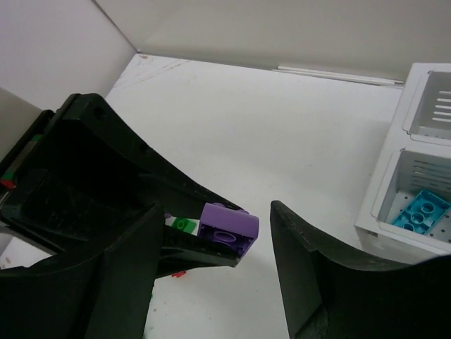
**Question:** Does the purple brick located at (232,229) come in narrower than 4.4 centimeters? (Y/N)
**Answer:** Y

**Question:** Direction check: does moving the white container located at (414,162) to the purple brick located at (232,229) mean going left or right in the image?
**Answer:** left

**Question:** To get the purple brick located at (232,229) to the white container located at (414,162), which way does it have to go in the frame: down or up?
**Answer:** up

